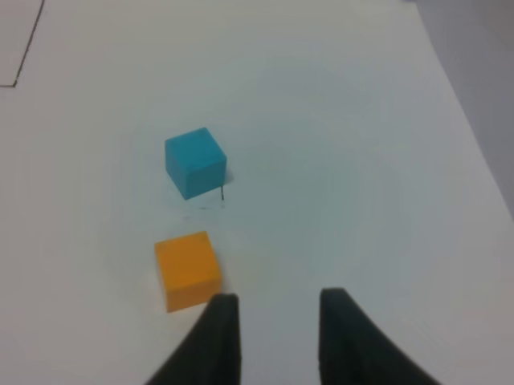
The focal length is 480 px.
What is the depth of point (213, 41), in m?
0.586
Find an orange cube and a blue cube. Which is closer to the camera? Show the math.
Orange cube: at (186, 269), depth ≈ 35.2 cm
Blue cube: at (195, 161), depth ≈ 41.1 cm
Compare the depths: 35.2 < 41.1
Closer: orange cube
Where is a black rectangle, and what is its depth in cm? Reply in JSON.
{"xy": [24, 57], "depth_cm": 53.1}
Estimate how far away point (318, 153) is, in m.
0.490
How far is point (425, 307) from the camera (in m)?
0.394
